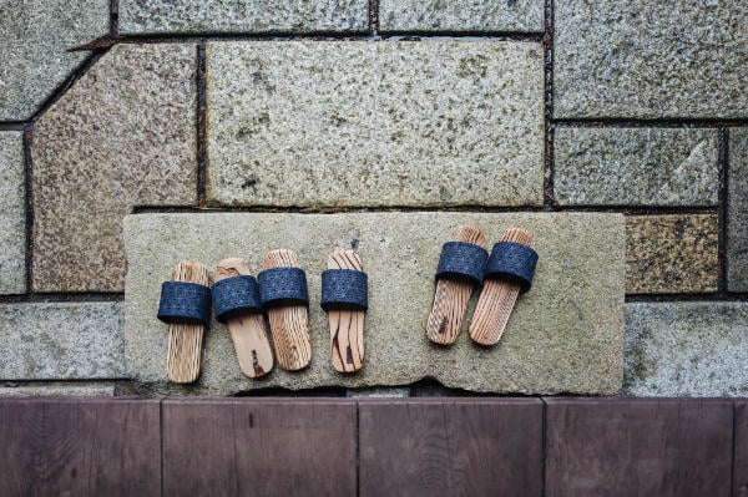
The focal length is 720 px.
width check, the wooden sandal at pixel (x=185, y=319) vs 0.2 meters: is it wider
no

will need to grip the blue fabric strap at pixel (x=185, y=303), how wide is it
Measure in metres.
0.10

What would the light gray stone at pixel (x=398, y=298) measure tip to tip (metres)?
1.05

What would the wooden sandal at pixel (x=185, y=319) measure tip to tip (metres)?
0.26

Estimate the distance between the camera and the light gray stone at pixel (x=398, y=298). Measure in metres.
1.52

